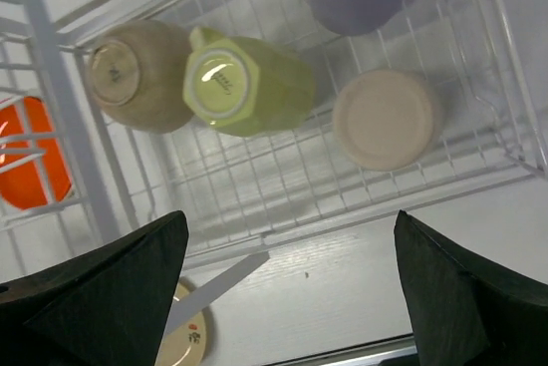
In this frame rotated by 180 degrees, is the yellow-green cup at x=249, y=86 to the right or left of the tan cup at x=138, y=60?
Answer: left
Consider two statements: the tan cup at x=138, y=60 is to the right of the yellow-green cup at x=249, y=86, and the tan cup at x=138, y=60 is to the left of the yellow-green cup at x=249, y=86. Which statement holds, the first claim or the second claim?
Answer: the second claim
